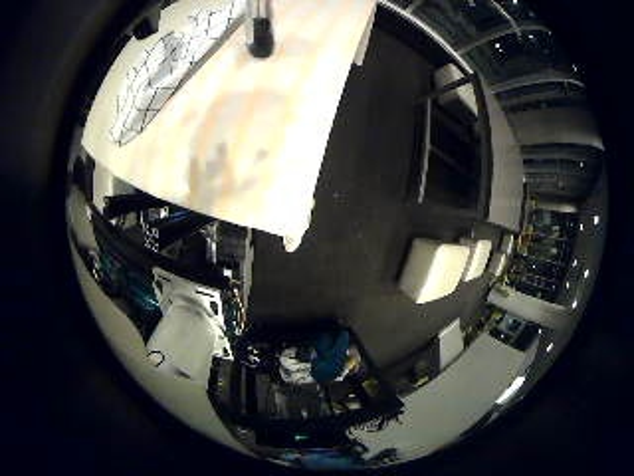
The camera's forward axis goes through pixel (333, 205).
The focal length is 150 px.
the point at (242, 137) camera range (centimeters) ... 20.6
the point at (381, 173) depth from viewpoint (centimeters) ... 105.0
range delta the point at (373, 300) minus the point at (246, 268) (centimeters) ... 50.9
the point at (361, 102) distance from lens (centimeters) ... 99.3
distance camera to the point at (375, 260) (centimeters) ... 104.8
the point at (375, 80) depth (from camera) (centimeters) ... 103.8
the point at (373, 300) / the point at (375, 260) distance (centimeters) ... 38.2
